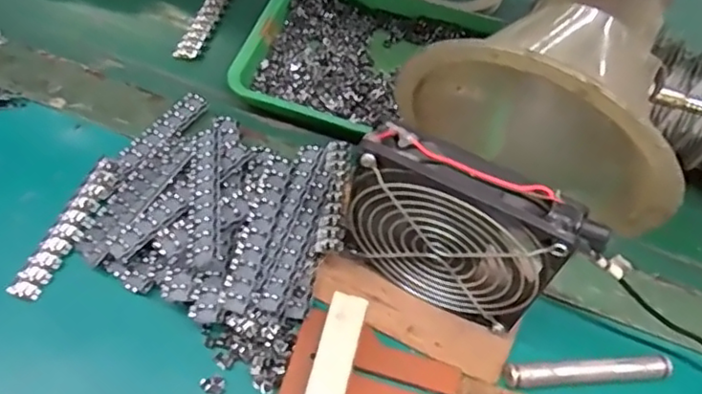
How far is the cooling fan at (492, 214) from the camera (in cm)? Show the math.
Endpoints: (358, 146), (602, 251)
Physical size: about 15.4 cm
Apparent size = sqrt((602 - 358)^2 + (251 - 146)^2) = 266 px
Focal length: about 630 px
Depth = focal length * physical size / apparent size = 630 * 15.4 / 266 = 36.5 cm
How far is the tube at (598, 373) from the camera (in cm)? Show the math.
Endpoints: (504, 377), (673, 367)
Physical size: about 10.4 cm
Apparent size = sqrt((673 - 504)^2 + (377 - 367)^2) = 169 px
Depth = focal length * physical size / apparent size = 630 * 10.4 / 169 = 38.8 cm
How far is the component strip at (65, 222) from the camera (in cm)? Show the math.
Endpoints: (117, 161), (19, 298)
Physical size: about 11.0 cm
Apparent size = sqrt((117 - 19)^2 + (298 - 161)^2) = 168 px
Depth = focal length * physical size / apparent size = 630 * 11.0 / 168 = 41.2 cm
